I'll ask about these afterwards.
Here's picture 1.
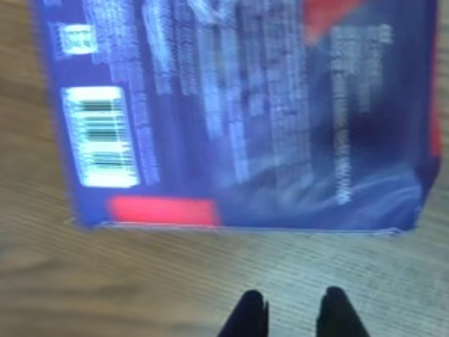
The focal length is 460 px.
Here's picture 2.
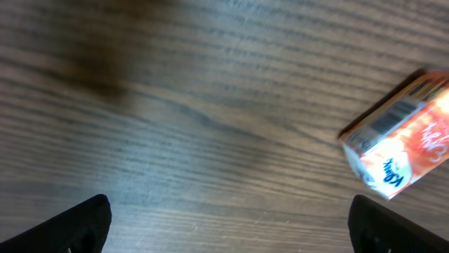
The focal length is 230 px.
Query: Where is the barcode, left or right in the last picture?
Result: Right
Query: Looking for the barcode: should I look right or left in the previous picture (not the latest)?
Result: Left
